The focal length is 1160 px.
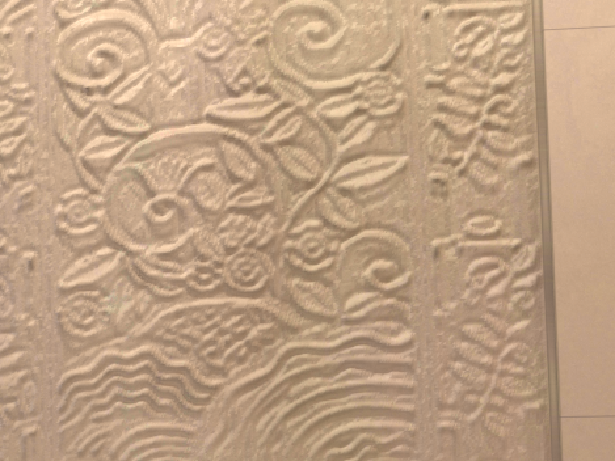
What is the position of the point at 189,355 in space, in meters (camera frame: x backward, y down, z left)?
(-1.98, 0.21, 0.20)

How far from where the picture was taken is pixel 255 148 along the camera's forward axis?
201 cm

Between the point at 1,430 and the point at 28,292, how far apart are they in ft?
0.80

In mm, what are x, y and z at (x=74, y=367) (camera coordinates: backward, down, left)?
(-1984, 237, 404)

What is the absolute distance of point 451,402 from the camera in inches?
77.1

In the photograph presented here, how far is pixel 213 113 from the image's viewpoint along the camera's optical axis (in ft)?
6.60

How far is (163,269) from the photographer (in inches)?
78.6

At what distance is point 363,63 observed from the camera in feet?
6.61

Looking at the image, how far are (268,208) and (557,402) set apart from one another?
58cm

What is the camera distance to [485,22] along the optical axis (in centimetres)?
201

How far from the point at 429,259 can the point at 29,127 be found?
0.73m

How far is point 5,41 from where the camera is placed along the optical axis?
80.2 inches

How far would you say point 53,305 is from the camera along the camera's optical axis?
1992mm

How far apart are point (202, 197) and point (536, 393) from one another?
25.6 inches

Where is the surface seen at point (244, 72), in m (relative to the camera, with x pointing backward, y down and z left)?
(-2.02, -0.27, 0.11)

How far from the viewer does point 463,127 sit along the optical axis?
78.7 inches

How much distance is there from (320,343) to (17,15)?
0.79m

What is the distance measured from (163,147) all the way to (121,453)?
0.53 metres
